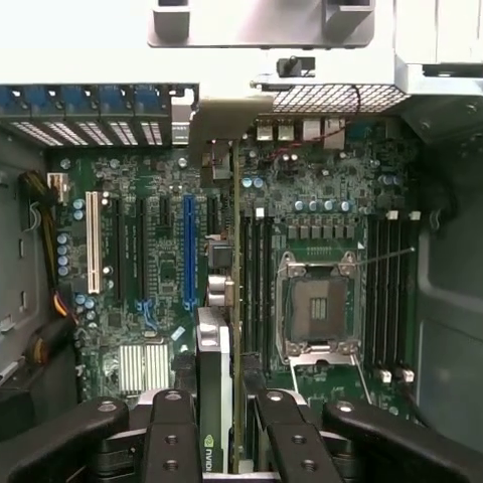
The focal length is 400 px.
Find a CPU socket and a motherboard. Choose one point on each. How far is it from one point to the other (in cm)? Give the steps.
CPU socket: pixel (311, 289), depth ~ 35.2 cm
Motherboard: pixel (146, 220), depth ~ 34.3 cm
Gap in the image plane ~ 15.8 cm
Depth gap = 35.2 - 34.3 = 0.9 cm
Straight-line distance = sqrt(gap in the image plane**2 + depth gap**2) = sqrt(15.8**2 + 0.9**2) = 15.8 cm
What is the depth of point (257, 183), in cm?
33.9
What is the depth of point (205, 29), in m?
0.35
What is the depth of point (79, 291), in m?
0.34
